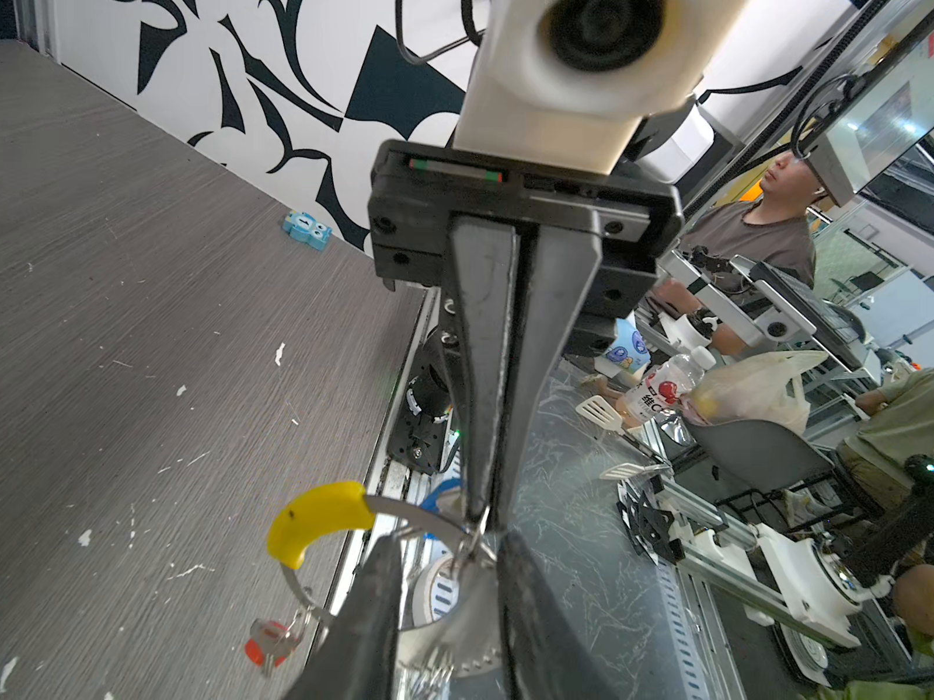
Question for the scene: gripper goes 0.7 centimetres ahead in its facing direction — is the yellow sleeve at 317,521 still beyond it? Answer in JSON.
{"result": true}

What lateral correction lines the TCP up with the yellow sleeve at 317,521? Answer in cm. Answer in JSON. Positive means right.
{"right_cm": -3.6}

